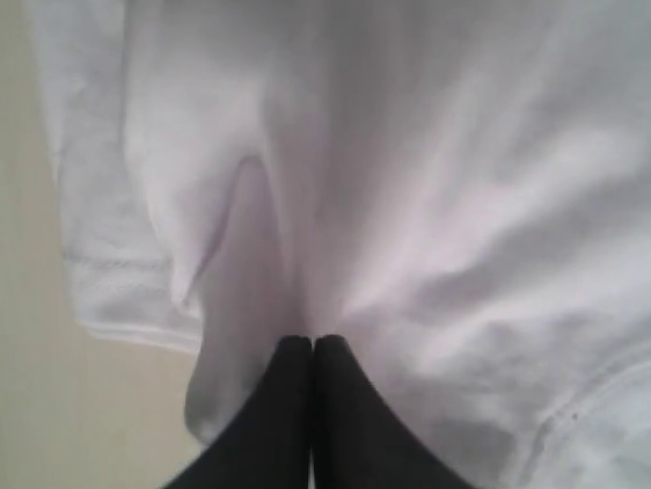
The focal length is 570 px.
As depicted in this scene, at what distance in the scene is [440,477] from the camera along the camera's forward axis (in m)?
0.07

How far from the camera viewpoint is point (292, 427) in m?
0.08

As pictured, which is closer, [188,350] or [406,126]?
[406,126]

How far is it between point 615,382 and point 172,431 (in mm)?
134

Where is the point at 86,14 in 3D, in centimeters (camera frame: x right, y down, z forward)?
(-6.7, -6.4, 15.6)

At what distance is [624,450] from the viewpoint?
0.16 m

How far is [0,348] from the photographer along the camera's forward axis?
18.9 centimetres

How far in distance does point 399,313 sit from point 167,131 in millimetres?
78

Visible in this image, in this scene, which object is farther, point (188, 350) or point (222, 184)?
point (188, 350)

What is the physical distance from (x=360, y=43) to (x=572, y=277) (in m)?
0.08

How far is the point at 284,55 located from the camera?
0.14m

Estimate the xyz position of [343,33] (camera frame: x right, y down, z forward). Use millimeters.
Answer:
(4, -52, 139)

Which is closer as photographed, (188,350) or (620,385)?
(620,385)

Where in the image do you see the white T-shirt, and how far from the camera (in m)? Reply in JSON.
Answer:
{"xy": [428, 196], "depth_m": 0.148}

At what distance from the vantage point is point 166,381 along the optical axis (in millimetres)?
187

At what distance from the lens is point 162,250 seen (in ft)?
0.53

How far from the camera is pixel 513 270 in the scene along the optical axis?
0.487 ft

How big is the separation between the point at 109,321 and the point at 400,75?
0.11m
